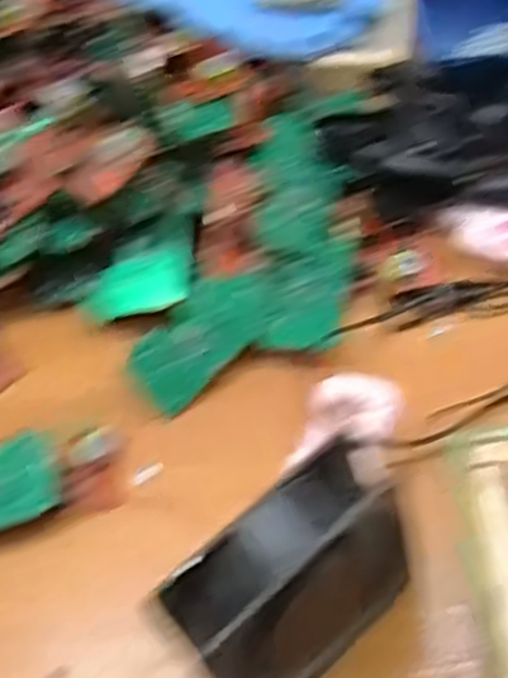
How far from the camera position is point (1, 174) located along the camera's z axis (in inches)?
24.76

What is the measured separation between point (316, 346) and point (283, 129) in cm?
19.1

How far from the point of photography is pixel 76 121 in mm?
627

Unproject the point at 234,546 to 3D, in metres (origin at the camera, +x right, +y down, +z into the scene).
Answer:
(-0.007, 0.088, 0.406)

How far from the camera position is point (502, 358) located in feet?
1.889

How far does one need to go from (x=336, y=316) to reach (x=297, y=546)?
0.728ft

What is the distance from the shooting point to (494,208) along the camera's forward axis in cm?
62.2

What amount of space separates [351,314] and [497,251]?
0.376 ft

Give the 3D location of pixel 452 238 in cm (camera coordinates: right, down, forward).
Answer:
(14.4, -7.3, 60.9)

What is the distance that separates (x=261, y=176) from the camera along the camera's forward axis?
648 millimetres

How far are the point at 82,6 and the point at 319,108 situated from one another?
203 millimetres

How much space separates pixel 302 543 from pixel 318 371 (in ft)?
0.642

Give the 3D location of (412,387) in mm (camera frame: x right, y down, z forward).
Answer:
(104, 30, 566)

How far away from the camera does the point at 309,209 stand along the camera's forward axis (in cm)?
63.8

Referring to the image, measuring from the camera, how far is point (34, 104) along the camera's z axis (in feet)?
2.038

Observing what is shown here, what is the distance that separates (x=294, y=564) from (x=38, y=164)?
1.200ft

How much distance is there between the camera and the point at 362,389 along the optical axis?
0.556 meters

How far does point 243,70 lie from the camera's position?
63.9cm
